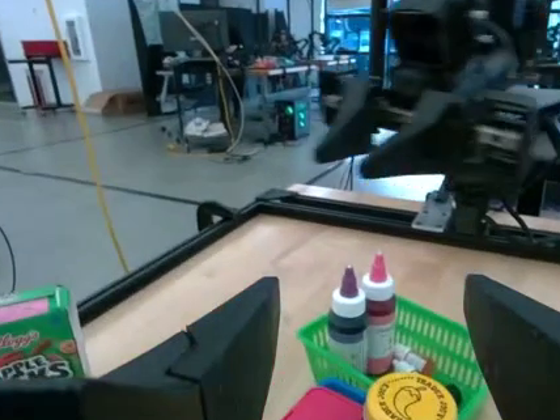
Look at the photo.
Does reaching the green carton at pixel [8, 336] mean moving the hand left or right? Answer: Looks like left.
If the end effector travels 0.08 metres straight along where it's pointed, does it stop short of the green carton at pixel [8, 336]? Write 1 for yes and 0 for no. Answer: 1
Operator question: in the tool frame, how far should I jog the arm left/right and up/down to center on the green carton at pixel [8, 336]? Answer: Move the gripper 0.226 metres left and 0.116 metres down.
